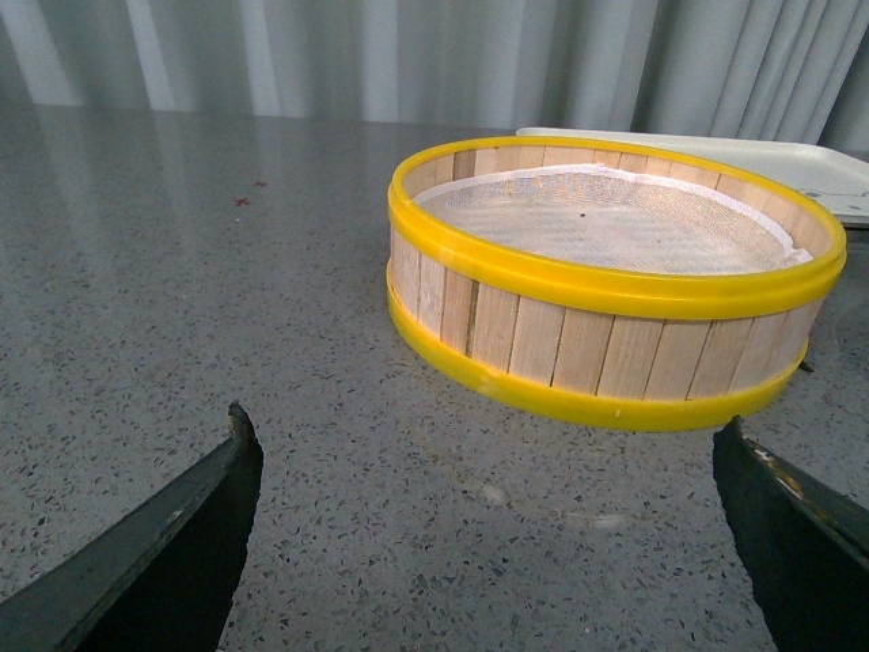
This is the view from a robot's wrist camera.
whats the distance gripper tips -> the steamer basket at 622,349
11.5 centimeters
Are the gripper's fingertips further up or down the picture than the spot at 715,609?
up
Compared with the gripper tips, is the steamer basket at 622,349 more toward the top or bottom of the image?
top
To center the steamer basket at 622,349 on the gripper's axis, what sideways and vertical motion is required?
right 6.1 centimeters and down 3.5 centimeters
